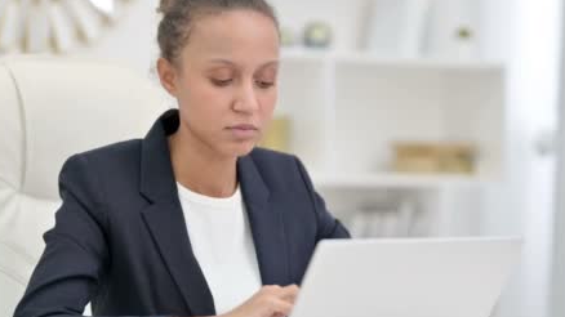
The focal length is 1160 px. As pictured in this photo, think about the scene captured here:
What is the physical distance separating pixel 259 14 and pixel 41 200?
0.51 meters

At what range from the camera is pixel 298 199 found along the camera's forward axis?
1806mm

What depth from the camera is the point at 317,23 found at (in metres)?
3.88

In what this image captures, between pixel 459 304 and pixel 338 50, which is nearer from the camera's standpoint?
pixel 459 304

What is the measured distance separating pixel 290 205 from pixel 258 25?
0.31 meters

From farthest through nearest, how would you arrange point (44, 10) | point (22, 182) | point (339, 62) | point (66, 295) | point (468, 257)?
point (339, 62), point (44, 10), point (22, 182), point (66, 295), point (468, 257)

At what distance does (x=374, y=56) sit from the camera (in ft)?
12.8

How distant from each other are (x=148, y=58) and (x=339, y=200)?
38.5 inches

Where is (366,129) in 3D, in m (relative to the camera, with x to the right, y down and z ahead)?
(0.30, -0.10, 4.14)

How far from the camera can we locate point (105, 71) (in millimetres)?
1998

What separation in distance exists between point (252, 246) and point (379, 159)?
8.12 feet

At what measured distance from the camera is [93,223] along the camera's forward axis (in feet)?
5.21

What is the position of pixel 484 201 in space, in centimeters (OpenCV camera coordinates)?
(70, 15, 406)

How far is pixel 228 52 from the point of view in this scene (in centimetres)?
159

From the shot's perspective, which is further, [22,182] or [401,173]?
[401,173]

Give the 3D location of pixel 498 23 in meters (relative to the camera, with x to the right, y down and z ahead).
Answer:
(0.79, -0.49, 4.23)

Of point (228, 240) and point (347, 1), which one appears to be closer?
point (228, 240)

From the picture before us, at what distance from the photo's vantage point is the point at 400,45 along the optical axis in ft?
13.0

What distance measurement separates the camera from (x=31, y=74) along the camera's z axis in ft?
6.24

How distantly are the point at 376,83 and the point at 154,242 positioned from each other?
2628mm

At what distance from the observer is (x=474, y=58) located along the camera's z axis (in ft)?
13.5

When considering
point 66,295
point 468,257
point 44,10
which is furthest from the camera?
point 44,10

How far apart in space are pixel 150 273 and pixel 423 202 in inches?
98.4
